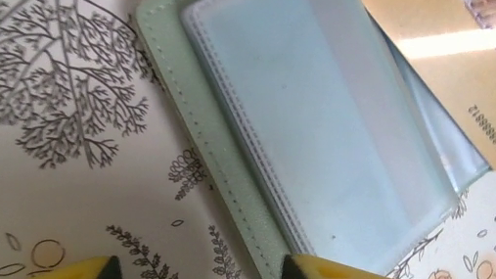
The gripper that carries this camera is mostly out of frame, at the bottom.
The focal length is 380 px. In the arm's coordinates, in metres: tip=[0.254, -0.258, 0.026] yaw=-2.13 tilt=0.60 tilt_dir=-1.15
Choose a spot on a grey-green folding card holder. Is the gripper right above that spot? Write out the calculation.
Grey-green folding card holder: pixel (335, 159)
Spot straight below the gripper: (185, 259)
Gap right in the image ≈ 0.048 m
Gap up in the image ≈ 0.027 m
Image right, in the arm's axes = (cos(yaw), sin(yaw)) = (cos(-2.13), sin(-2.13)) = (-0.531, -0.848)
Image up, in the arm's axes = (-sin(yaw), cos(yaw)) = (0.848, -0.531)
Move = gap right · image right + gap up · image up = 0.048 · (-0.531, -0.848) + 0.027 · (0.848, -0.531) = (-0.003, -0.055) m
Target = tip + move = (0.254, -0.258) + (-0.003, -0.055) = (0.251, -0.313) m
Distance to move = √((-0.003)² + (-0.055)²) = 0.055 m
Lined up (within 0.02 m)? 0.055 ≥ 0.02, so no
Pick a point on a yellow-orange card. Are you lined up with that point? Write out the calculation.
Yellow-orange card: pixel (435, 0)
Spot straight below the gripper: (185, 259)
Gap right in the image ≈ 0.077 m
Gap up in the image ≈ 0.075 m
Image right, in the arm's axes = (cos(yaw), sin(yaw)) = (cos(-2.13), sin(-2.13)) = (-0.531, -0.848)
Image up, in the arm's axes = (-sin(yaw), cos(yaw)) = (0.848, -0.531)
Move = gap right · image right + gap up · image up = 0.077 · (-0.531, -0.848) + 0.075 · (0.848, -0.531) = (0.023, -0.105) m
Target = tip + move = (0.254, -0.258) + (0.023, -0.105) = (0.277, -0.363) m
Distance to move = √(0.023² + (-0.105)²) = 0.107 m
Lined up (within 0.02 m)? 0.107 ≥ 0.02, so no
